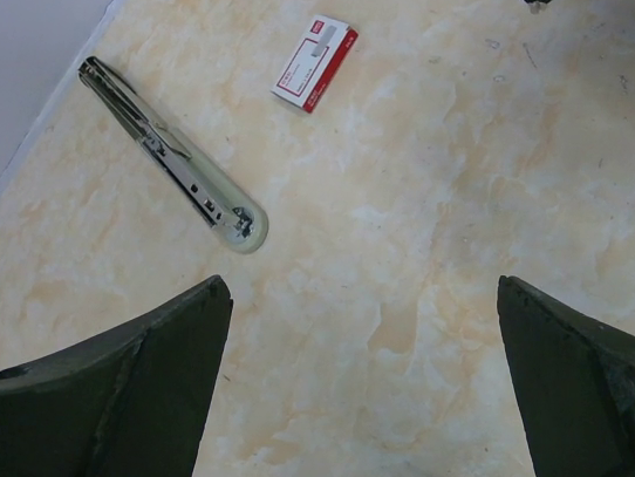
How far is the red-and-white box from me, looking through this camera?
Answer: 0.332 meters
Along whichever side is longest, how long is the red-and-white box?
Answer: 0.067 meters
